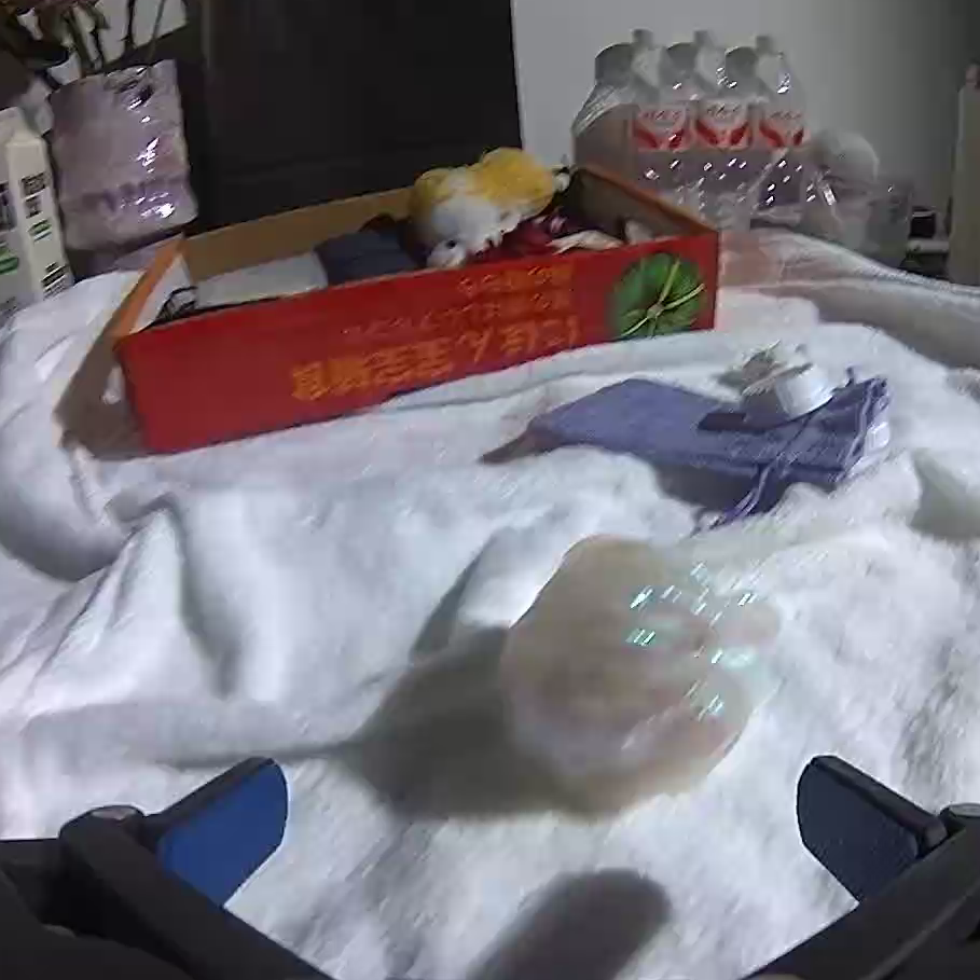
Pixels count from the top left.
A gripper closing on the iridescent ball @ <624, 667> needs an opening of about 58 millimetres.
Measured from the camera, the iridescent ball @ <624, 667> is 171 millimetres away.
